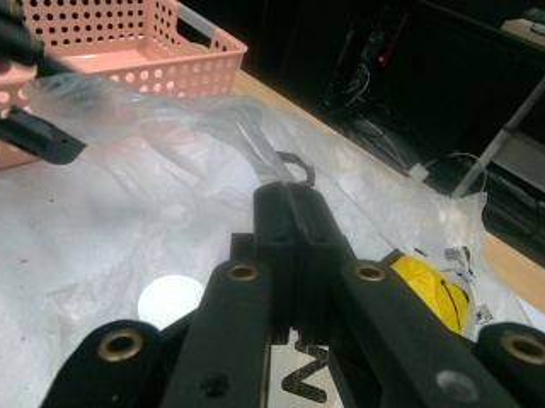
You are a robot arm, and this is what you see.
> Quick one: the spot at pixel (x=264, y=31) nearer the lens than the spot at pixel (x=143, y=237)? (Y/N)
N
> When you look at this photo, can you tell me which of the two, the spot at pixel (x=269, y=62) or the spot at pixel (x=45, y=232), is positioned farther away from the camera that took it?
The spot at pixel (x=269, y=62)
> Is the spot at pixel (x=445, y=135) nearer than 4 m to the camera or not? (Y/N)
Y
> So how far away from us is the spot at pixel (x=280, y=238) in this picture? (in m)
0.08 m
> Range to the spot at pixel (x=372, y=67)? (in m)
1.88 m
